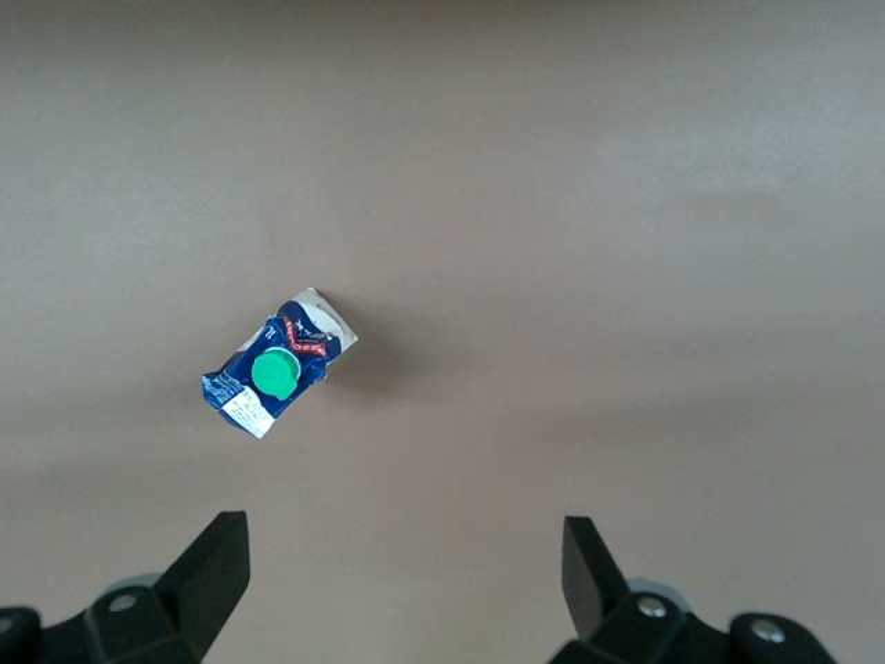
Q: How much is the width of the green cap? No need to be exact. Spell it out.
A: thirty-four millimetres
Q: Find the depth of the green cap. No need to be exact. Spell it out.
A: three hundred eighty millimetres
